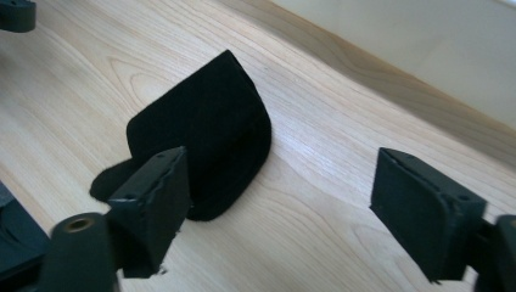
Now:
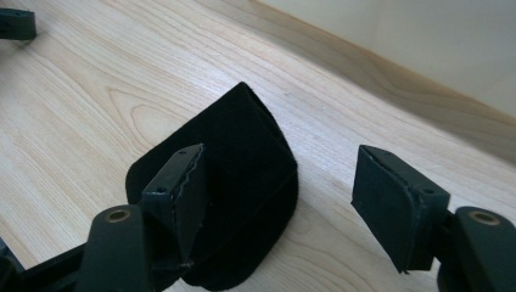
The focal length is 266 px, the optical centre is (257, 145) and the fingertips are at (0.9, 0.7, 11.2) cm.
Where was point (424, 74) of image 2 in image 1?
[376, 55]
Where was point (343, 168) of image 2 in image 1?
[309, 128]
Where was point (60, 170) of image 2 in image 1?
[62, 128]
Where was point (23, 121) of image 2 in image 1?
[28, 84]
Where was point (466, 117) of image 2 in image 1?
[408, 91]
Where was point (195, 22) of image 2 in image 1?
[190, 4]
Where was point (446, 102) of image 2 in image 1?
[393, 79]
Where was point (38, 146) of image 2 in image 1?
[42, 106]
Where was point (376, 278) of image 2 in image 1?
[332, 216]
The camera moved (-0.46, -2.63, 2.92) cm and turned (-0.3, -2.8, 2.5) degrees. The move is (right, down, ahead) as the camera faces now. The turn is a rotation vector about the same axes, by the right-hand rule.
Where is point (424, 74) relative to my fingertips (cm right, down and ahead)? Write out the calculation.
Same point in image 1: (376, 55)
Lens distortion: small
Without the rotation = (376, 55) rotated by (0.3, 2.8, -2.5) degrees = (388, 46)
Disparity in x = 388 - 424 = -36 px
Pixels from centre = 388 - 257 = 131 px
Depth = (focal length × move right - pixels from centre × move ahead) / disparity = (266 × (-0.46) - 131 × 2.92) / (-36) = (-122.36 - 382.52) / (-36) = -504.88 / (-36) = 14.0 cm
Right of the camera = (x - centre x) × depth / focal length = (424 - 257) × 14.0 / 266 = 8.8 cm
Down from the camera = (y - centre y) × depth / focal length = (74 - 145) × 14.0 / 266 = -3.7 cm
From the fingertips = (right, down, depth) - fingertips = (8.8, -3.7, 14.0) - (0.9, 0.7, 11.2) = (7.9, -4.4, 2.8) cm
Would the fingertips close on that exact spot? no
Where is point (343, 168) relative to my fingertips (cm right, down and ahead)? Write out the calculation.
Same point in image 1: (309, 128)
Lens distortion: small
Without the rotation = (309, 128) rotated by (0.3, 2.8, -2.5) degrees = (322, 124)
Disparity in y = 124 - 168 = -44 px
Pixels from centre = 124 - 145 = -21 px
Depth = (focal length × move down - pixels from centre × move ahead) / disparity = (266 × (-2.63) - (-21) × 2.92) / (-44) = (-699.58 - (-61.32)) / (-44) = -638.26 / (-44) = 14.5 cm
Right of the camera = (x - centre x) × depth / focal length = (343 - 257) × 14.5 / 266 = 4.7 cm
Down from the camera = (y - centre y) × depth / focal length = (168 - 145) × 14.5 / 266 = 1.3 cm
From the fingertips = (right, down, depth) - fingertips = (4.7, 1.3, 14.5) - (0.9, 0.7, 11.2) = (3.8, 0.6, 3.3) cm
Would the fingertips close on that exact spot? no
